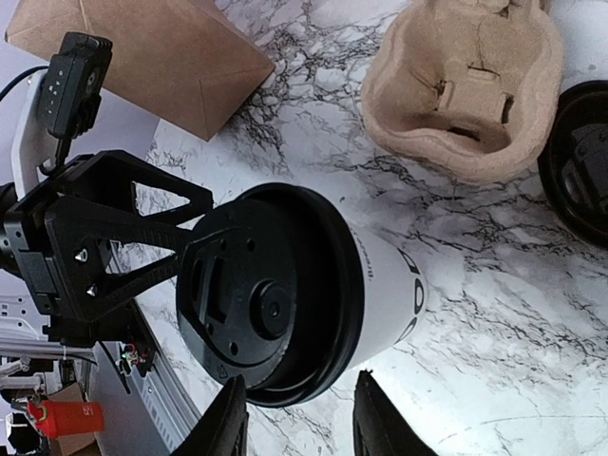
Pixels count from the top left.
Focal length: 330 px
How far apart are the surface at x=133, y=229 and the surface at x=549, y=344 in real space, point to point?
22.0 centimeters

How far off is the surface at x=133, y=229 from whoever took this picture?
14.3 centimeters

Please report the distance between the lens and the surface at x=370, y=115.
16.7 centimeters

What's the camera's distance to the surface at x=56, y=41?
20.6 centimeters

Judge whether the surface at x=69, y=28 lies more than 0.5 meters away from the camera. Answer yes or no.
no

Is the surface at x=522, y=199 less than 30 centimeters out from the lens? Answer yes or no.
yes

